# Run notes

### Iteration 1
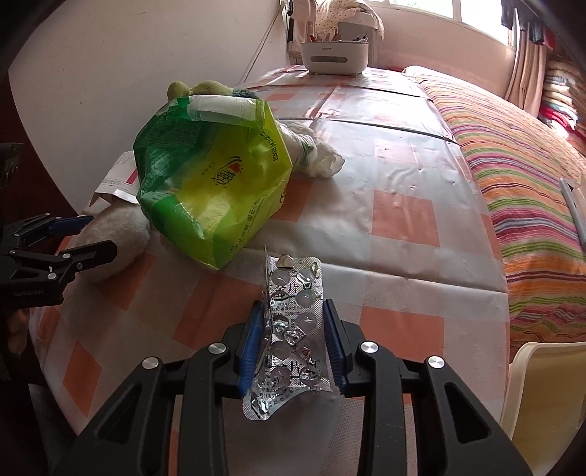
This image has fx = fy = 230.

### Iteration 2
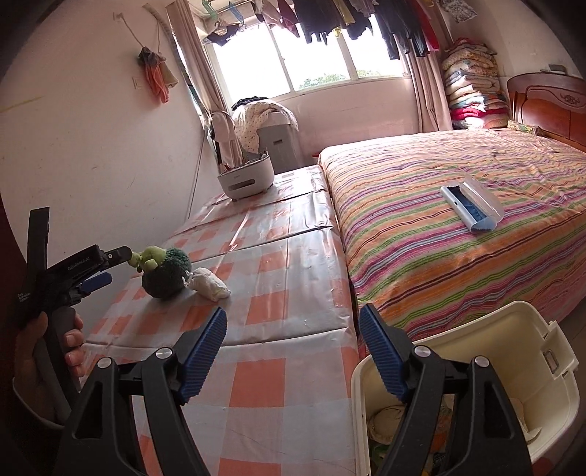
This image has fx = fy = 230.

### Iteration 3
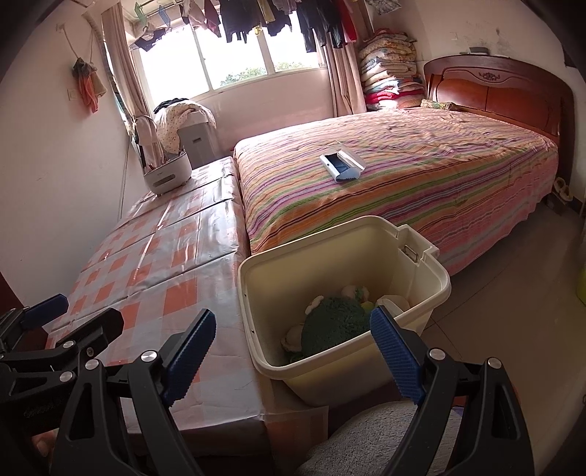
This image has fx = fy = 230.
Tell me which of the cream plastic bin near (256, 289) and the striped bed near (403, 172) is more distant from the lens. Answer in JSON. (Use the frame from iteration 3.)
{"value": "striped bed"}

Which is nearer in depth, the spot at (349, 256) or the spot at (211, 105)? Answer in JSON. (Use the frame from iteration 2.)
{"value": "spot at (349, 256)"}

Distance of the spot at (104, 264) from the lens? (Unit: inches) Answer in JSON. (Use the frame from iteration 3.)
{"value_in": 18.1}

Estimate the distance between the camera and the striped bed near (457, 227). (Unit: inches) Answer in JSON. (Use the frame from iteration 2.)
{"value_in": 11.4}

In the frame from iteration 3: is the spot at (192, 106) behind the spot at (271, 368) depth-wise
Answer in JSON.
{"value": true}

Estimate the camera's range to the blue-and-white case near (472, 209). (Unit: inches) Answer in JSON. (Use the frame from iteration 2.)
{"value_in": 11.9}

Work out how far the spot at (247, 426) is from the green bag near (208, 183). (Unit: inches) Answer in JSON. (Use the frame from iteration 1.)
{"value_in": 5.7}

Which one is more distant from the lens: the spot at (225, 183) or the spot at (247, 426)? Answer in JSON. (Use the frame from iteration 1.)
{"value": "spot at (225, 183)"}

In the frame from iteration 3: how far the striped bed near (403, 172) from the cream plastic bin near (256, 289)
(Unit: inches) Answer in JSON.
{"value_in": 15.0}

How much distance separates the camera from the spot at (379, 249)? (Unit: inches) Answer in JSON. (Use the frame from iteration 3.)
{"value_in": 12.5}

